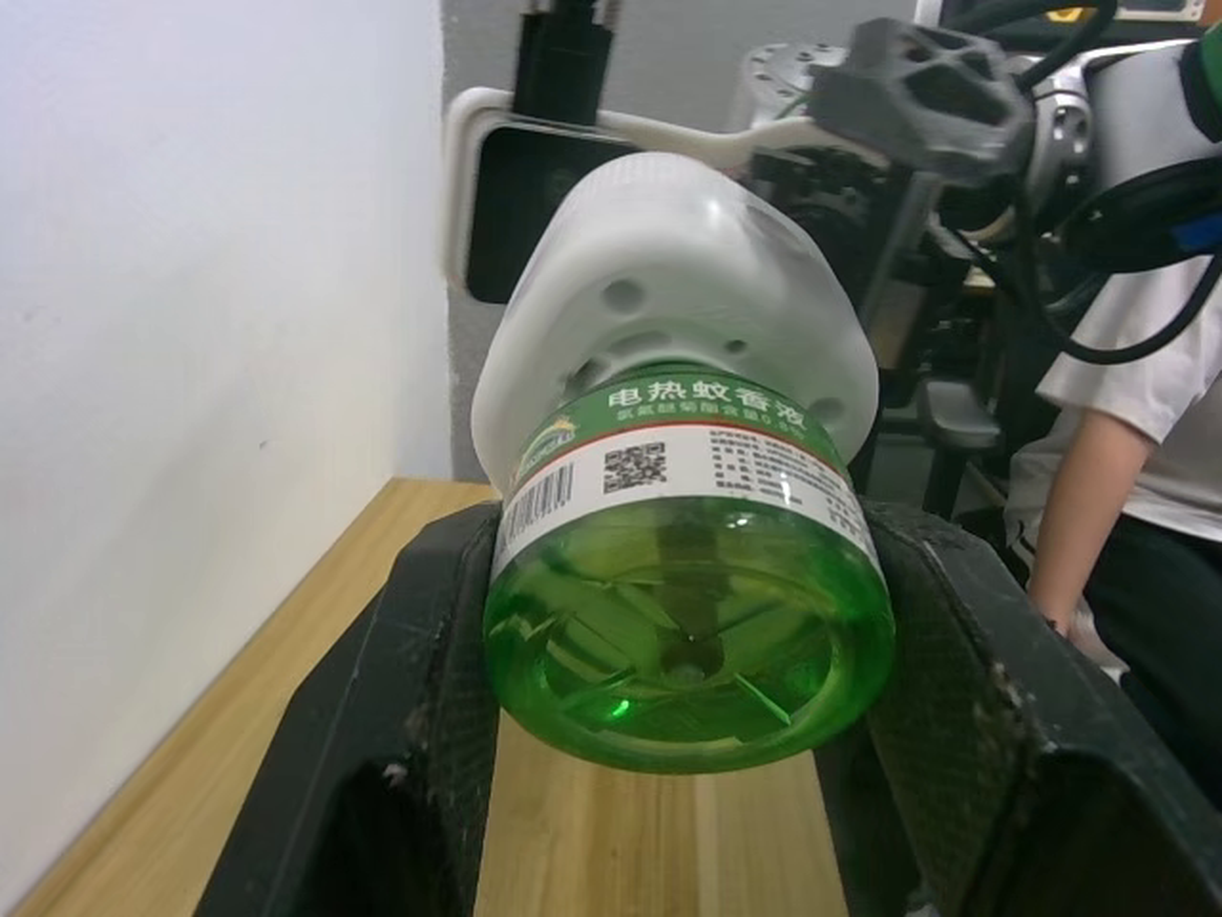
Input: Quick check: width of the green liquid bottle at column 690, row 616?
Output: Around 3.7 centimeters
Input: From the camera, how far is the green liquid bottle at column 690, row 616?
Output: Around 7.3 centimeters
